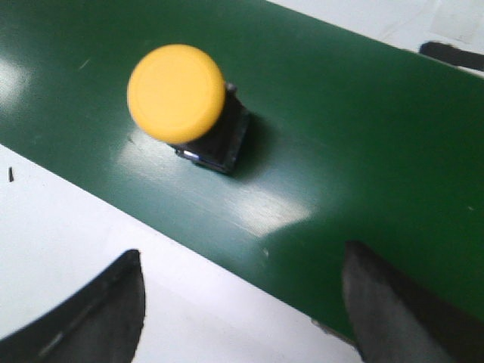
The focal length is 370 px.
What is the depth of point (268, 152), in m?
0.205
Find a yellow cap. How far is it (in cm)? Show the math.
Location: (175, 92)
Edge pixels: (141, 128), (211, 58)
Span in the image = sqrt((211 - 141)^2 + (128 - 58)^2) = 99 px
Real span ≈ 3.4 cm
Depth = focal length * real span / span in the image = 370 * 3.4 / 99 = 12.7 cm
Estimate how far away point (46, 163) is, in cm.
22.6
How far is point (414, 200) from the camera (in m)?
0.189
